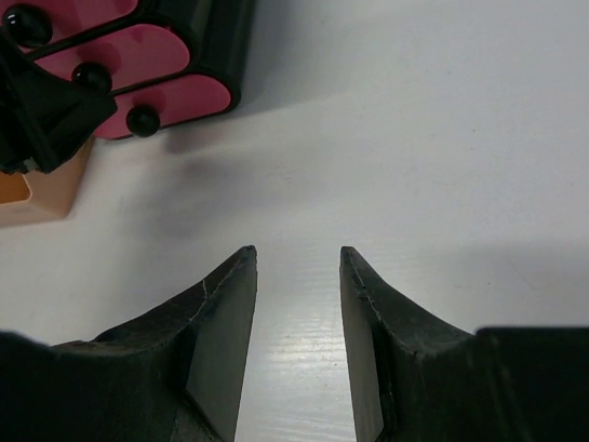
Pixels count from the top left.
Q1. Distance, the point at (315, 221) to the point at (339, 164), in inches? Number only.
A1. 1.9

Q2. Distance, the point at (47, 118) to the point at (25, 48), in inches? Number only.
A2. 3.8

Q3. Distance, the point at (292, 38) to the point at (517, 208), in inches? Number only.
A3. 10.7

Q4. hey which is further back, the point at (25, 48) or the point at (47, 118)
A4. point at (25, 48)

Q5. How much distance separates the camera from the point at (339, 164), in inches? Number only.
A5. 12.9

